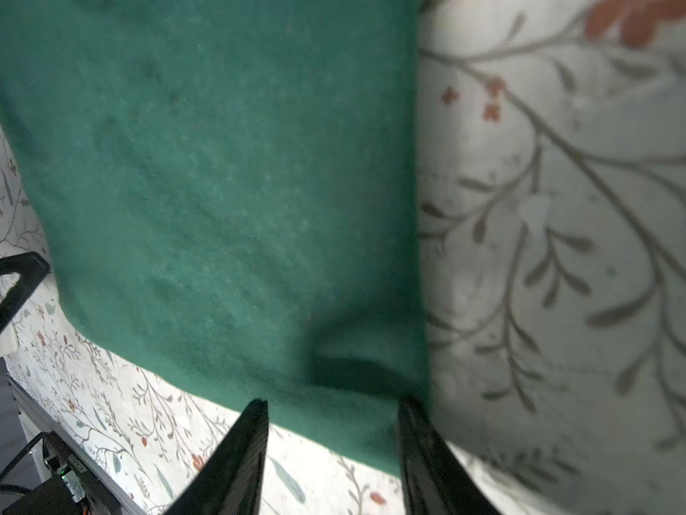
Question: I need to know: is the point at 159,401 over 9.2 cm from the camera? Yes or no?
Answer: Yes.

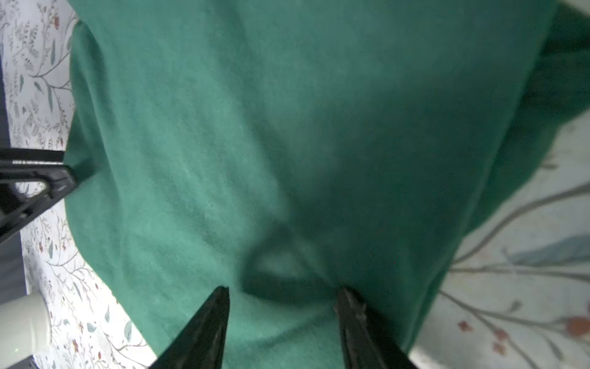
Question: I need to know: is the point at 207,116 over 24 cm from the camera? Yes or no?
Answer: No.

